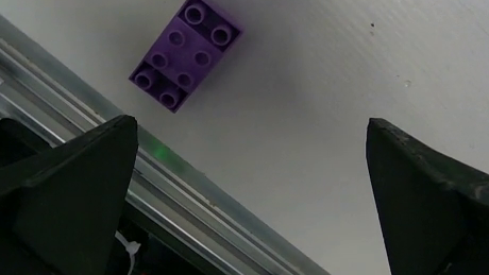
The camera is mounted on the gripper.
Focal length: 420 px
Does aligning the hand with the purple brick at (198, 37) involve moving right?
nope
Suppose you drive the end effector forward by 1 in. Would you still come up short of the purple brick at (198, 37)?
yep
